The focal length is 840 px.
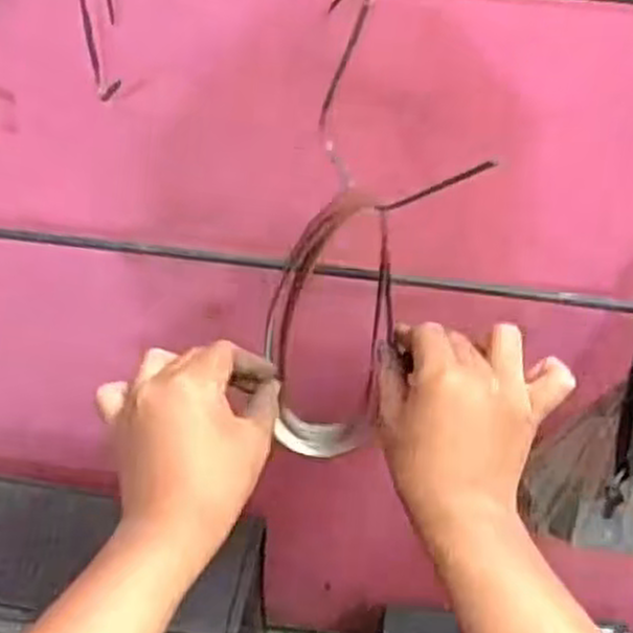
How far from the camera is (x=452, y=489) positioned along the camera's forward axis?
0.456m

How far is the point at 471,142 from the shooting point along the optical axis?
513 millimetres

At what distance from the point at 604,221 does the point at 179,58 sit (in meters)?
0.281

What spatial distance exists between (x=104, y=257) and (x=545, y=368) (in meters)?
0.310

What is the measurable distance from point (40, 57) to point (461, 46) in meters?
0.254

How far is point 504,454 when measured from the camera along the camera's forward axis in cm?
47.4

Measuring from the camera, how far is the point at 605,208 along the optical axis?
1.728 ft

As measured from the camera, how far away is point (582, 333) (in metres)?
0.602

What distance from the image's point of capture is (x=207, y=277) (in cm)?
61.0

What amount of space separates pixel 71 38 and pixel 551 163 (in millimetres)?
297

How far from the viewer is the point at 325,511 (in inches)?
32.97

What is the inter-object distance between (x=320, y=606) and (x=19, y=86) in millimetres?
568

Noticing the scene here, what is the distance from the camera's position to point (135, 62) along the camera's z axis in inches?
20.28

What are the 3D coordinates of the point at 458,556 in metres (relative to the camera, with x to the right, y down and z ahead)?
(0.077, 0.129, 0.443)

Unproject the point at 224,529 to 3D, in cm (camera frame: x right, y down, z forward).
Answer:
(-5.0, 11.7, 45.2)

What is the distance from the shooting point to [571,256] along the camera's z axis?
0.550 metres

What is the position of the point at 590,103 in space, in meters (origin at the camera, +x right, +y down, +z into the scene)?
(0.157, -0.121, 0.486)
